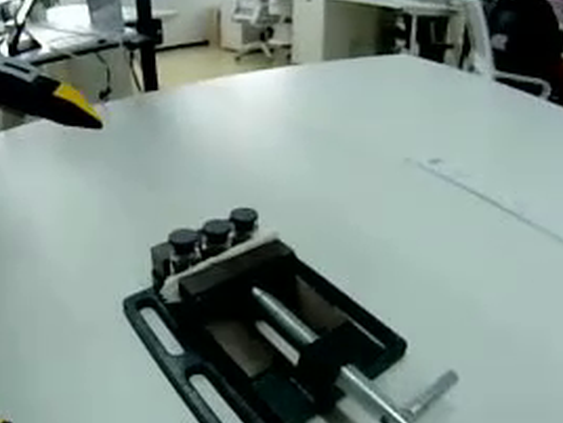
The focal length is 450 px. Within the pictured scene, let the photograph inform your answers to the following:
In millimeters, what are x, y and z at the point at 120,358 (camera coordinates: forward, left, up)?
(267, 104, -97)

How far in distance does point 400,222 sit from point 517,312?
15.0 cm

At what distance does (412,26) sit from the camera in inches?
143.35

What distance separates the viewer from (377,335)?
28.8 centimetres

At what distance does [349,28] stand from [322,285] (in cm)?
398.5

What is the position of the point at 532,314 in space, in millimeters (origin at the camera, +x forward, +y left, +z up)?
(317, -207, -82)

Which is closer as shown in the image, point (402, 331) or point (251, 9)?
point (402, 331)

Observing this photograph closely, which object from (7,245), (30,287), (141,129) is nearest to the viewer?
(30,287)

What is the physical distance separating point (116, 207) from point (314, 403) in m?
0.294

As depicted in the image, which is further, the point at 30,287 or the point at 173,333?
the point at 30,287

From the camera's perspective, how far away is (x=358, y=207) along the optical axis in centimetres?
44.8

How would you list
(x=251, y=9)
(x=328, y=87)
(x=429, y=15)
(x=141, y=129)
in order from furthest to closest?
(x=251, y=9) > (x=429, y=15) > (x=328, y=87) > (x=141, y=129)

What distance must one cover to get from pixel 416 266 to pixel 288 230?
0.120m

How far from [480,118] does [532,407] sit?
0.605 metres

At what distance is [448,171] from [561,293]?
234 mm

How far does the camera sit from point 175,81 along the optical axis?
3620 millimetres

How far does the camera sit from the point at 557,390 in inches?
9.83

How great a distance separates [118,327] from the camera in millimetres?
291

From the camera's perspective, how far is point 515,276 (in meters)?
0.358

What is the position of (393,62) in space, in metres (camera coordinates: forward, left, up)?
(1.083, -0.296, 0.383)

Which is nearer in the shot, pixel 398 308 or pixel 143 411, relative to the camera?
pixel 143 411

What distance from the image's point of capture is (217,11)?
15.609 feet

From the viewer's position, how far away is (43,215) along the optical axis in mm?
409
